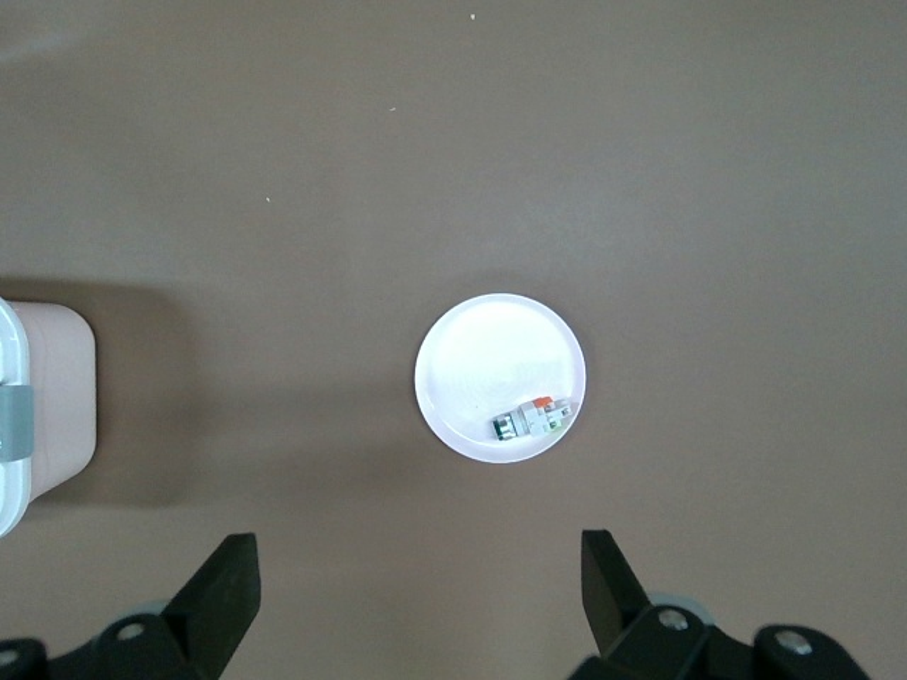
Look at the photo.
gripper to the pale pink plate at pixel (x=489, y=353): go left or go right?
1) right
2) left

1

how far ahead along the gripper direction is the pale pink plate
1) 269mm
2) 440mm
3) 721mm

2

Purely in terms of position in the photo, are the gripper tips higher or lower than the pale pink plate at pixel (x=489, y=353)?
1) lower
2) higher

1

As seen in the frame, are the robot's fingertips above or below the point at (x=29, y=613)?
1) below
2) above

2

